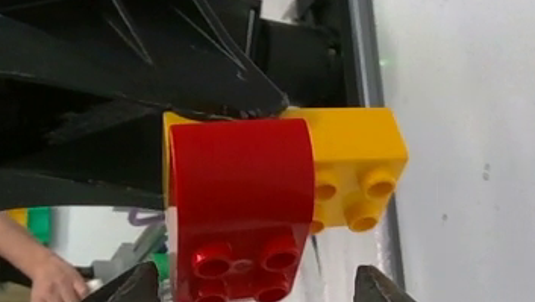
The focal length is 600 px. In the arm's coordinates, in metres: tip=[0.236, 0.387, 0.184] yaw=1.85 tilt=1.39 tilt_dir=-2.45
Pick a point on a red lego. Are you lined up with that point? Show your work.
Red lego: pixel (241, 175)
Spot straight below the gripper: (253, 276)
Gap right in the image ~ 0.022 m (as if seen from straight overhead; perspective puts the point's pixel left of the landing spot)
Gap up in the image ~ 0.019 m
Image right, in the arm's axes = (cos(yaw), sin(yaw)) = (cos(1.85), sin(1.85)) = (-0.276, 0.961)
Image up, in the arm's axes = (-sin(yaw), cos(yaw)) = (-0.961, -0.276)
Move = gap right * image right + gap up * image up = 0.022 * (-0.276, 0.961) + 0.019 * (-0.961, -0.276) = (-0.024, 0.016) m
New position = tip + move = (0.236, 0.387) + (-0.024, 0.016) = (0.212, 0.403) m
Distance to move = sqrt((-0.024)**2 + 0.016**2) = 0.029 m
Lined up (within 0.02 m)? 0.029 >= 0.02, so no
